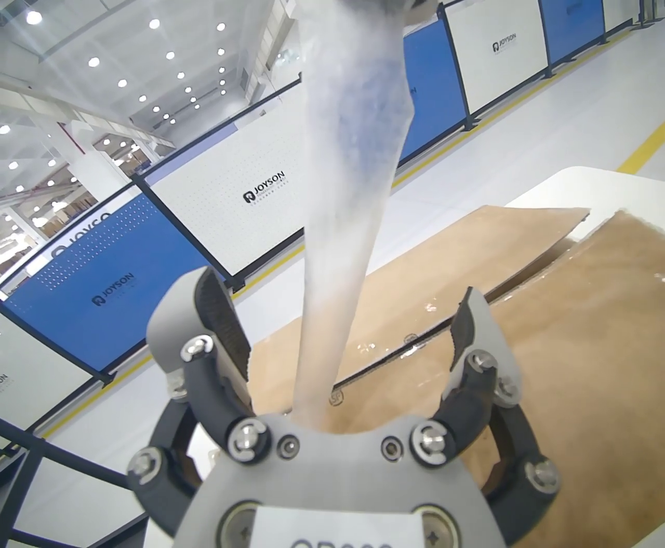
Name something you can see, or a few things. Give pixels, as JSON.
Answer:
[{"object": "long translucent whitish tape strip", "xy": [354, 155]}]

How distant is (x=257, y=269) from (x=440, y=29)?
2.750m

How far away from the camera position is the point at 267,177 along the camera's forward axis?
2097mm

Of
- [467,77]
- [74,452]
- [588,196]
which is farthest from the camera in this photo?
[467,77]

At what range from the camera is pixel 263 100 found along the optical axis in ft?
6.150

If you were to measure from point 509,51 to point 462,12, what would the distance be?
2.284 ft

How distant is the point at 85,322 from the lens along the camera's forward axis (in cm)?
195.6

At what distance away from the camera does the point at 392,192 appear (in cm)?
228.4

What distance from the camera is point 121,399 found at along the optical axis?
1.825 metres

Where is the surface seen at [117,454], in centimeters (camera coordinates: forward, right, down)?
(138.7, -134.1, 109.3)

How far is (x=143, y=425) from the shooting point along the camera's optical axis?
1.483 meters

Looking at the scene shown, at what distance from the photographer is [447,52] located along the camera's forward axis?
2163mm

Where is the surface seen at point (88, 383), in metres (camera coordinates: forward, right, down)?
(2.090, -2.262, 0.983)

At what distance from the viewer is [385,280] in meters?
0.256

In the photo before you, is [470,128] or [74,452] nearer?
[74,452]

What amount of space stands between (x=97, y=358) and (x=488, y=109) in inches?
179.76

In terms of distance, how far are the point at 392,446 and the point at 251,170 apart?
228.5 centimetres

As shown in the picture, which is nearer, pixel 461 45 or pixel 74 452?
pixel 74 452
